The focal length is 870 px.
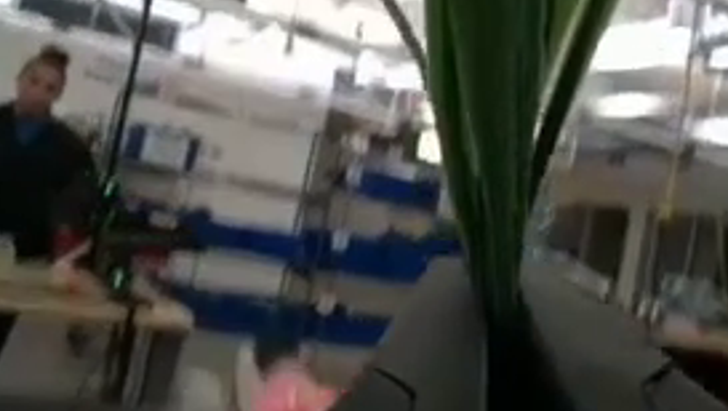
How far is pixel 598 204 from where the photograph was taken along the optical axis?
5067mm

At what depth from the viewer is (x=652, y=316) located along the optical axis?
4.42m

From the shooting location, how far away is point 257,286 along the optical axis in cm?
538.7

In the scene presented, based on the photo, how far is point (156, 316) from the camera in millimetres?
2540

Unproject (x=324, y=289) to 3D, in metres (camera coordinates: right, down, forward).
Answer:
(-0.236, 0.517, 5.474)

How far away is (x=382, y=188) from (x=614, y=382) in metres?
5.50

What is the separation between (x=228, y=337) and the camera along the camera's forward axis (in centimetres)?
534.7

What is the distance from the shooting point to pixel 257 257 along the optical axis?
5.38 m

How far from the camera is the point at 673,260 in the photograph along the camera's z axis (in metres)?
5.04

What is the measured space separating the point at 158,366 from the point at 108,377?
170 millimetres

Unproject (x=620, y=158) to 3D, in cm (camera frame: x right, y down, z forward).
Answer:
(153.5, -27.9, 505.4)

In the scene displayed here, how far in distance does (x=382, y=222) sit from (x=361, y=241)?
181 millimetres

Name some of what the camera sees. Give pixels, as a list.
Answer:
- person (1, 198)

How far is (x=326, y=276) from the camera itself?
547.7 cm
